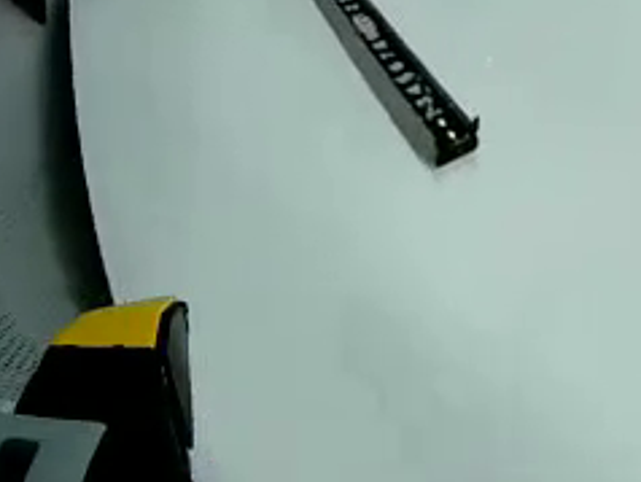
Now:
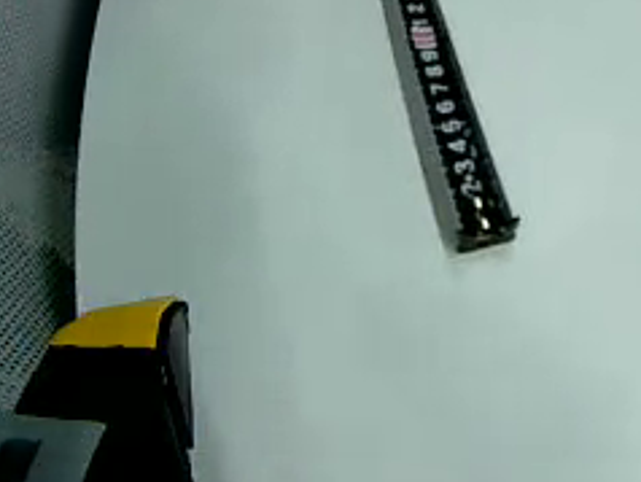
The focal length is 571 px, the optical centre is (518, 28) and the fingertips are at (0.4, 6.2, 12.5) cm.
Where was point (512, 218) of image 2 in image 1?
[472, 127]
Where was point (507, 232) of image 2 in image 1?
[472, 139]
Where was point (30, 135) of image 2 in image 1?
[31, 172]
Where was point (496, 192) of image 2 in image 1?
[455, 110]
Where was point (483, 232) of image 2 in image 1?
[454, 142]
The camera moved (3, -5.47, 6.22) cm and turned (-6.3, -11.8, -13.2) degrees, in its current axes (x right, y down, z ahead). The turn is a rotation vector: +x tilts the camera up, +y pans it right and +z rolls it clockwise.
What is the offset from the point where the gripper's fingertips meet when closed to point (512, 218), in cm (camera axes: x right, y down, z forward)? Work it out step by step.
Same point in image 1: (472, 127)
Lens distortion: small
Corrected for the turn = (472, 127) rotated by (6.3, 11.8, 13.2) degrees = (575, 64)
Disparity in y = 64 - 218 = -154 px
Pixels from centre = 64 - 28 = 36 px
Depth = (focal length * move down - pixels from centre * move ahead) / disparity = (571 * (-5.47) - 36 * 6.22) / (-154) = (-3123.37 - 223.92) / (-154) = -3347.29 / (-154) = 21.7 cm
Right of the camera: about -0.2 cm
Down from the camera: about 7.5 cm
Offset = (right, down, depth) - fingertips = (-0.2, 7.5, 21.7) - (0.4, 6.2, 12.5) = (-0.6, 1.3, 9.2) cm
Would the fingertips close on that exact spot? no
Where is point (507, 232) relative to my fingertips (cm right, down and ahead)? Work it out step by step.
Same point in image 1: (472, 139)
Lens distortion: small
Corrected for the turn = (472, 139) rotated by (6.3, 11.8, 13.2) degrees = (572, 76)
Disparity in y = 76 - 232 = -156 px
Pixels from centre = 76 - 28 = 48 px
Depth = (focal length * move down - pixels from centre * move ahead) / disparity = (571 * (-5.47) - 48 * 6.22) / (-156) = (-3123.37 - 298.56) / (-156) = -3421.93 / (-156) = 21.9 cm
Right of the camera: about -0.4 cm
Down from the camera: about 8.2 cm
Offset = (right, down, depth) - fingertips = (-0.4, 8.2, 21.9) - (0.4, 6.2, 12.5) = (-0.8, 2.0, 9.4) cm
Would the fingertips close on that exact spot? no
